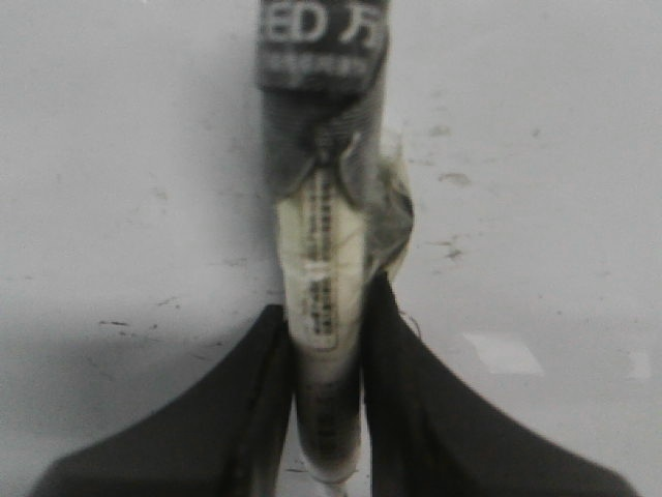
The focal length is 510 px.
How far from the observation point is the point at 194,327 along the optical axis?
5.20 inches

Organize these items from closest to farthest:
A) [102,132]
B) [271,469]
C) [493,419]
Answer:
1. [493,419]
2. [271,469]
3. [102,132]

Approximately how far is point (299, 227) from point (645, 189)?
0.079 metres

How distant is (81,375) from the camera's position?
14.0cm

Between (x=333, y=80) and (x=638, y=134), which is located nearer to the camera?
(x=333, y=80)

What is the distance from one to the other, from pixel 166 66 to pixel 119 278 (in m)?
0.054

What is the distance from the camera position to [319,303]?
99 mm

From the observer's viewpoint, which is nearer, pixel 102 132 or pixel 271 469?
pixel 271 469

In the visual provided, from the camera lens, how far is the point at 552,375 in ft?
0.436

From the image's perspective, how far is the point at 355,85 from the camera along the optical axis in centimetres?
7.9

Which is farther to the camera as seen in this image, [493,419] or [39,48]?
[39,48]

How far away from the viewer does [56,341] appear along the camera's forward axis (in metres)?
0.136

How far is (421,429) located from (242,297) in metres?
0.069

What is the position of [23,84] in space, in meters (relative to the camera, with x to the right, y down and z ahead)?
(-0.067, -0.031, 0.111)

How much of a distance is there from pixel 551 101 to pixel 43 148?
112 mm

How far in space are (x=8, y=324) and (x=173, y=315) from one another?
4.4 cm

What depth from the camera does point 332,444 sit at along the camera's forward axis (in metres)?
0.113

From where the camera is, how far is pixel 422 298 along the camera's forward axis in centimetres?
12.6

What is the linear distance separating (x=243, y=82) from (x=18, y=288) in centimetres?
8.0

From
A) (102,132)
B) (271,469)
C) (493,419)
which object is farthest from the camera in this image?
(102,132)

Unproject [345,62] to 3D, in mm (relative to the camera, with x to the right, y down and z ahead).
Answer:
(2, -25, 77)

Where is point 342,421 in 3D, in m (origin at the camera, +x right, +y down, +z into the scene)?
(0.002, 0.043, 0.111)

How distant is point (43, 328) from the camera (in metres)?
0.134
